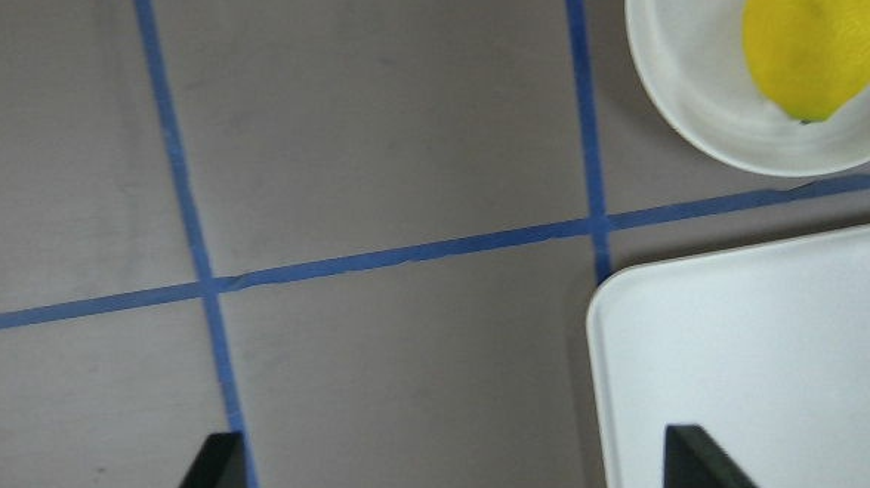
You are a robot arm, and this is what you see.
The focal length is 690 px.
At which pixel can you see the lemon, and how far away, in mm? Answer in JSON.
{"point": [811, 27], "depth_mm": 330}
